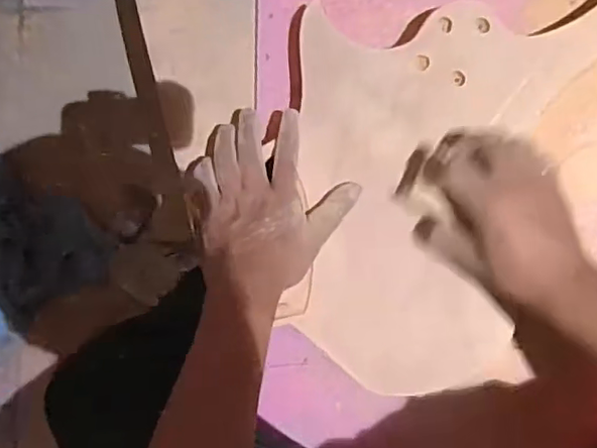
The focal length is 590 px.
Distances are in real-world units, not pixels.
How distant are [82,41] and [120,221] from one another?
13.02 inches

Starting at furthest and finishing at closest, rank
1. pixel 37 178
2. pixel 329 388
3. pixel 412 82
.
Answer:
pixel 37 178 → pixel 329 388 → pixel 412 82

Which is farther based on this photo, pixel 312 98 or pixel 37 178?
pixel 37 178

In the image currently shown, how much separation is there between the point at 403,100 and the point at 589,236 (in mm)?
216

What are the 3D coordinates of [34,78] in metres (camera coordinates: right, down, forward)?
(-0.463, -0.261, 1.067)

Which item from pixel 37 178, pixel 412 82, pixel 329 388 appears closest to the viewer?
pixel 412 82

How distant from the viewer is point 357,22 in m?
0.558

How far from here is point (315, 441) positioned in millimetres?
576

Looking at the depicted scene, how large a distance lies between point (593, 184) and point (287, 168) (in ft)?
0.937

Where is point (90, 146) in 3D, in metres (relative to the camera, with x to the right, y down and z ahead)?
(-0.348, -0.133, 1.022)

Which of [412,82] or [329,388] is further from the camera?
[329,388]

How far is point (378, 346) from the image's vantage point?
1.701 feet

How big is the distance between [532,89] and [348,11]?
189 millimetres

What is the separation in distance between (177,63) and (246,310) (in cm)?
27.6

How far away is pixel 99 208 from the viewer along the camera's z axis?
1021 mm

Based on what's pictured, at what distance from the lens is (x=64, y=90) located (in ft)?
3.534

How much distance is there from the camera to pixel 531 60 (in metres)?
0.509

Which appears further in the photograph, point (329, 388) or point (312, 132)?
point (329, 388)

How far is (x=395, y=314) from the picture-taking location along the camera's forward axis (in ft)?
1.686

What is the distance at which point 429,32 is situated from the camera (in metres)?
0.506

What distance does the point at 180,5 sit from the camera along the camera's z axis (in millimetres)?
581

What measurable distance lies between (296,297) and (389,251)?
91mm

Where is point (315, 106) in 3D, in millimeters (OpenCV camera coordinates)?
(16, -105, 518)
